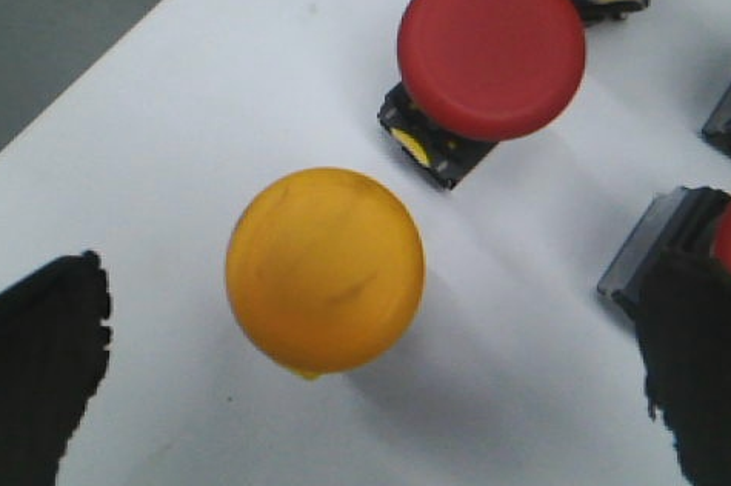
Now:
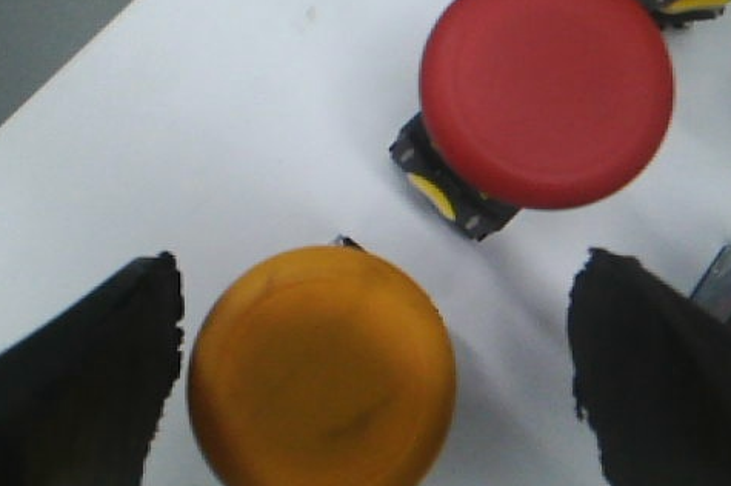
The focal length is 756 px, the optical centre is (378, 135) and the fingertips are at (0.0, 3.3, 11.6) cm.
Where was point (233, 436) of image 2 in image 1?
[258, 303]
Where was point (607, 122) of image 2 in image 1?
[535, 73]
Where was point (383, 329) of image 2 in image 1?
[370, 225]
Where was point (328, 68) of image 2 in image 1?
[326, 51]
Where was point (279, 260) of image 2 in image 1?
[293, 176]
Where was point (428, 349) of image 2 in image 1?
[403, 240]
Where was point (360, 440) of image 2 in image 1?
[352, 305]
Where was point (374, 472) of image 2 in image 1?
[363, 329]
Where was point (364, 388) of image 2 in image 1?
[354, 267]
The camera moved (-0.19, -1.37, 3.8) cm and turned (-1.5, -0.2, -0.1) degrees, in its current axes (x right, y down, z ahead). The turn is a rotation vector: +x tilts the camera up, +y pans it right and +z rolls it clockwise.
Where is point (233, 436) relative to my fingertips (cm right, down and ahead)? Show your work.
Same point in image 1: (258, 303)
Lens distortion: small
Corrected for the turn = (258, 303) rotated by (1.5, 0.2, 0.1) degrees = (261, 282)
Shift in y = 282 - 436 = -154 px
Pixels from centre = 282 - 135 = 147 px
Depth = (focal length * move down - pixels from centre * move ahead) / shift = (756 * (-1.37) - 147 * 3.8) / (-154) = (-1035.72 - 558.6) / (-154) = -1594.32 / (-154) = 10.4 cm
Right of the camera = (x - centre x) * depth / focal length = (233 - 378) * 10.4 / 756 = -2.0 cm
Down from the camera = (y - centre y) * depth / focal length = (436 - 135) * 10.4 / 756 = 4.1 cm
From the fingertips = (right, down, depth) - fingertips = (-2.0, 4.1, 10.4) - (0.0, 3.3, 11.6) = (-2.0, 0.8, -1.2) cm
Between the fingers? yes
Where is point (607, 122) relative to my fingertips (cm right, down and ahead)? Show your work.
Same point in image 1: (535, 73)
Lens distortion: small
Corrected for the turn = (535, 73) rotated by (1.5, 0.2, 0.1) degrees = (538, 53)
Shift in x = 538 - 607 = -69 px
Pixels from centre = 538 - 378 = 160 px
Depth = (focal length * move right - pixels from centre * move ahead) / shift = (756 * (-0.19) - 160 * 3.8) / (-69) = (-143.64 - 608) / (-69) = -751.64 / (-69) = 10.9 cm
Right of the camera = (x - centre x) * depth / focal length = (607 - 378) * 10.9 / 756 = 3.3 cm
Down from the camera = (y - centre y) * depth / focal length = (122 - 135) * 10.9 / 756 = -0.2 cm
From the fingertips = (right, down, depth) - fingertips = (3.3, -0.2, 10.9) - (0.0, 3.3, 11.6) = (3.3, -3.5, -0.7) cm
Between the fingers? no
